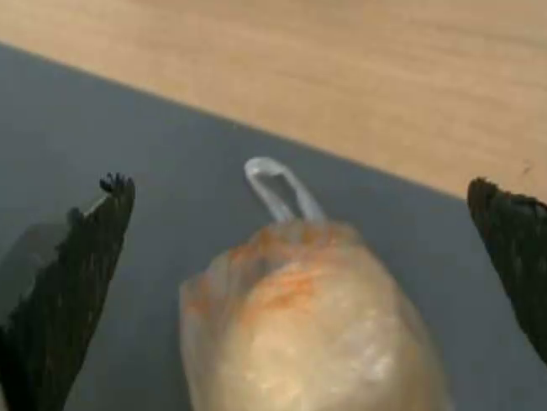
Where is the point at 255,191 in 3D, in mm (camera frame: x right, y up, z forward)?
(-10, 6, 230)

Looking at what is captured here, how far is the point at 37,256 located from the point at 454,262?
0.187 metres

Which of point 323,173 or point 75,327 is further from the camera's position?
point 323,173

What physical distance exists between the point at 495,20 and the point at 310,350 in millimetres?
303

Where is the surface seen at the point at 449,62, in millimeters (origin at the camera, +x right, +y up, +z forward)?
(128, 78, 294)

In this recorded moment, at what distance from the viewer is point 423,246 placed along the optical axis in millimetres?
211

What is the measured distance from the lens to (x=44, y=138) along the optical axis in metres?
0.250

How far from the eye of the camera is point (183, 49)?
30.0 centimetres

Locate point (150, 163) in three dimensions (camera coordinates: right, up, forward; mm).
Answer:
(-72, 19, 239)

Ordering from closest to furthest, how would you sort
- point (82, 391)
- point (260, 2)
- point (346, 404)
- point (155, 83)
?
1. point (346, 404)
2. point (82, 391)
3. point (155, 83)
4. point (260, 2)

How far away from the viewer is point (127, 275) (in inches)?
7.93

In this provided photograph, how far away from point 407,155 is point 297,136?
68 millimetres

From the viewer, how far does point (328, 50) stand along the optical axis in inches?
11.83

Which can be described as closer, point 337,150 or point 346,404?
point 346,404

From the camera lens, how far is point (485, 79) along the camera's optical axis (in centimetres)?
28.5

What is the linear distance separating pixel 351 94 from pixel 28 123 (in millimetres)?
211

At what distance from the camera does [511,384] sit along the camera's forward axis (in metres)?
0.175

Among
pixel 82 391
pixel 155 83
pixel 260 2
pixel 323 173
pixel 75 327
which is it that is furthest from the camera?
pixel 260 2

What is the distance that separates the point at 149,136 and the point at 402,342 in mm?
185

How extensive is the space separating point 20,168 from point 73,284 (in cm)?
18.4

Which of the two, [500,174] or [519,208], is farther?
[500,174]

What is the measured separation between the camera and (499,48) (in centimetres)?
30.5

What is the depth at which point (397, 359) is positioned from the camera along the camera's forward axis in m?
0.117
